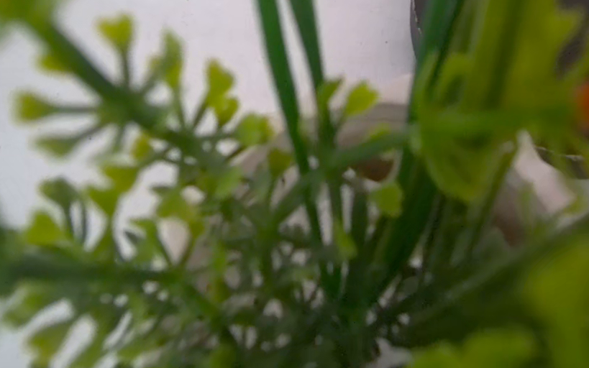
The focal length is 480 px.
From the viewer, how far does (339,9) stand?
0.193 m

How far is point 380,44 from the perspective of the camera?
0.185 m

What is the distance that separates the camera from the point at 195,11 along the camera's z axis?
0.669ft

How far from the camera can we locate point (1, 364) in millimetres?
177
